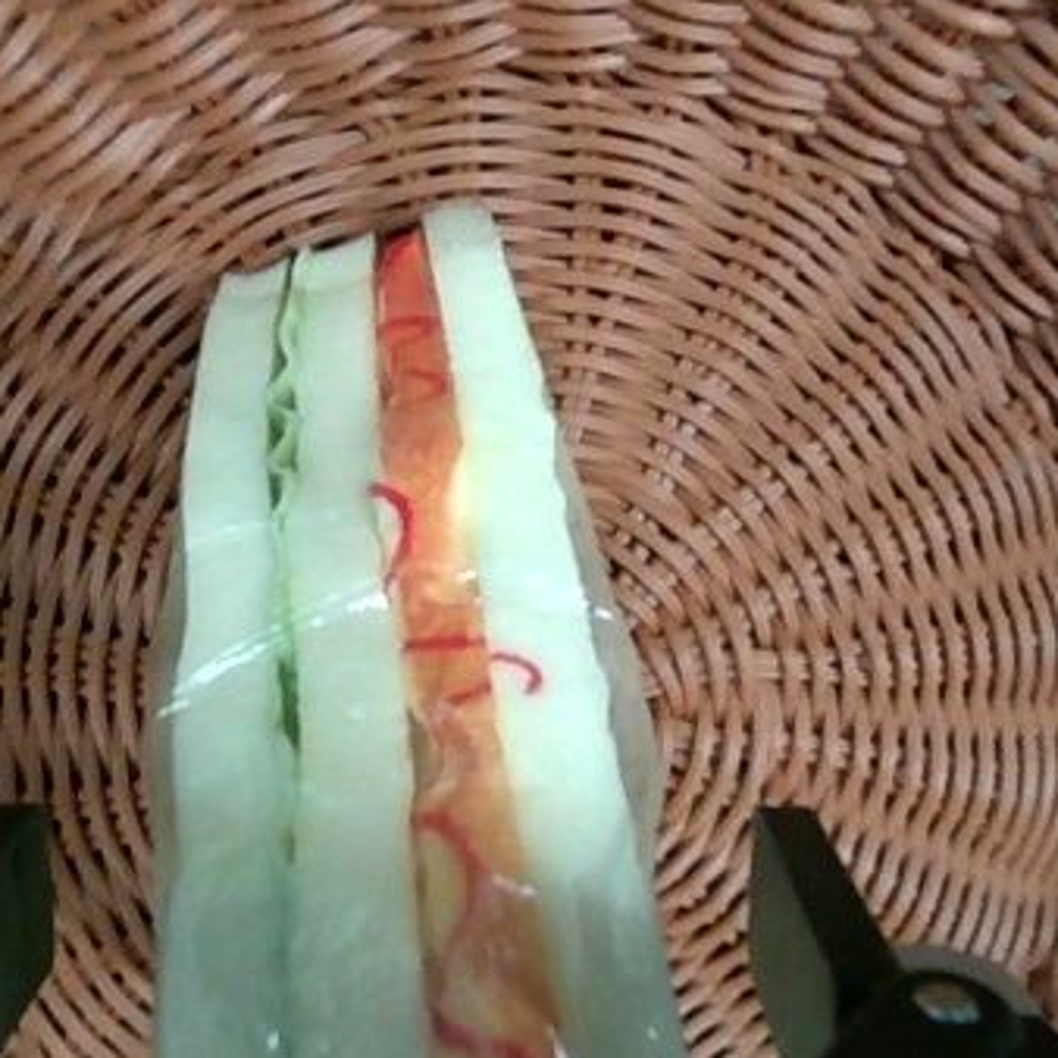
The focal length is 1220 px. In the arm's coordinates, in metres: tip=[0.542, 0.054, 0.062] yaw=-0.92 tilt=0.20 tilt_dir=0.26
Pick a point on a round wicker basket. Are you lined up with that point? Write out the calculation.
Round wicker basket: pixel (993, 298)
Where the gripper would land: (409, 827)
Error right in the picture ≈ 0.106 m
Error up in the picture ≈ 0.079 m
Picture right, in the arm's axes = (cos(yaw), sin(yaw)) = (cos(-0.92), sin(-0.92)) = (0.606, -0.796)
Picture up, in the arm's axes = (-sin(yaw), cos(yaw)) = (0.796, 0.606)
Move = error right × picture right + error up × picture up = 0.106 × (0.606, -0.796) + 0.079 × (0.796, 0.606) = (0.127, -0.037) m
Goal = tip + move = (0.542, 0.054) + (0.127, -0.037) = (0.669, 0.017) m
Length of the move = √(0.127² + (-0.037)²) = 0.132 m
Lined up (within 0.02 m)? 0.132 ≥ 0.02, so no
